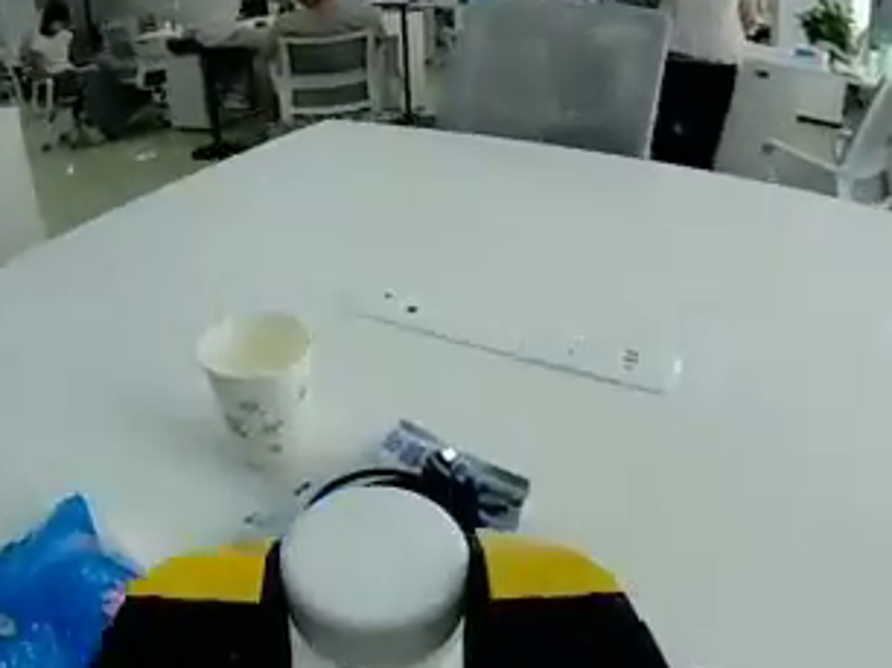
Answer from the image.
bigger irl: the paper cup at 257,357 or the white cap at 374,561?
Answer:
The paper cup
Please say which way the white power strip at 625,363 must be moved horizontally for it to be centred in this photo.
Answer:
Left
The white cap at 374,561 stays put; if you carried the white power strip at 625,363 there, would you move it right or left across the image?
Answer:
Left
The paper cup at 257,357 stays where it is. Does the white power strip at 625,363 need to be moved left or right to reach it?
Answer:
Left
